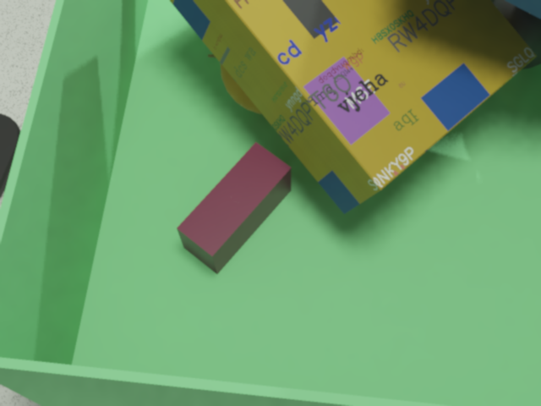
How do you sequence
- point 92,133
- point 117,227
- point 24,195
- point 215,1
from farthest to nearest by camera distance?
point 117,227 → point 92,133 → point 215,1 → point 24,195

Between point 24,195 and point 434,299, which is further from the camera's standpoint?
point 434,299

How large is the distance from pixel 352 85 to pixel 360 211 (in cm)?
12.8

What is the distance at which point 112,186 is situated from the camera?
59.8 centimetres

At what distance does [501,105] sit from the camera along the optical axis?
0.618m

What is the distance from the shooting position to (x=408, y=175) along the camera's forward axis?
0.596 metres

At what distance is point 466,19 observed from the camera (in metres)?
0.525

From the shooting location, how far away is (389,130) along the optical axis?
48.5cm

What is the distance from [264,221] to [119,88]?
0.153 m

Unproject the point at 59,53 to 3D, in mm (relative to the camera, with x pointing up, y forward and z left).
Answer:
(89, 463, 126)

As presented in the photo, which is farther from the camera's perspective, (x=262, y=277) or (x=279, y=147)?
(x=279, y=147)

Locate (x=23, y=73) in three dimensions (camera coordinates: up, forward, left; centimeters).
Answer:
(10.8, 64.4, 20.5)

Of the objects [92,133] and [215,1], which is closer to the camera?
[215,1]

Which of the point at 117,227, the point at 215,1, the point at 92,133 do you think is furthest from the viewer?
the point at 117,227

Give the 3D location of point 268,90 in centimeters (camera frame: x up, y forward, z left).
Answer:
(7.3, 50.4, 0.1)

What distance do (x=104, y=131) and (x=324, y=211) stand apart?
174 millimetres

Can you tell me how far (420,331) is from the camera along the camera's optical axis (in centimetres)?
54.8

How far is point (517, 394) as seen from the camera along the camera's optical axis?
529 mm

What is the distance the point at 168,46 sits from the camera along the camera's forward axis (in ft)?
2.124

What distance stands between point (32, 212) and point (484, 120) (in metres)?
0.357

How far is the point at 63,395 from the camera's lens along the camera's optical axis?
444mm

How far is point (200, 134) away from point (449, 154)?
0.195 metres

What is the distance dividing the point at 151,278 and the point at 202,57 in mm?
194
